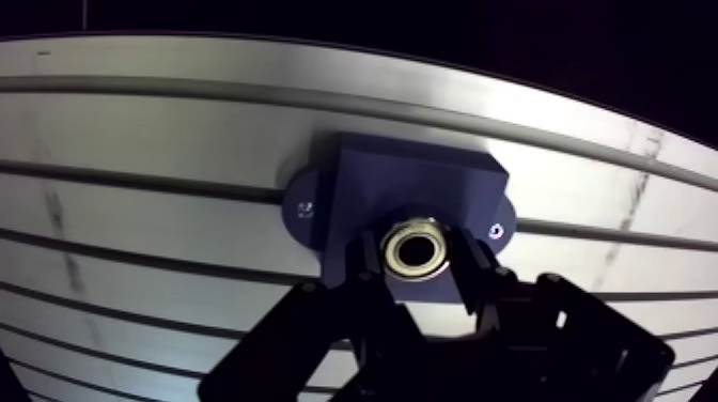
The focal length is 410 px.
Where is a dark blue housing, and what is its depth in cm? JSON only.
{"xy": [417, 182], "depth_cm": 17.0}
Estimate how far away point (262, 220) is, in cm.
20.5
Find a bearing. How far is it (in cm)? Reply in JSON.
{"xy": [419, 248], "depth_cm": 17.8}
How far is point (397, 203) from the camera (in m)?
0.174
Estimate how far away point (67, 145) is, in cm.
18.0
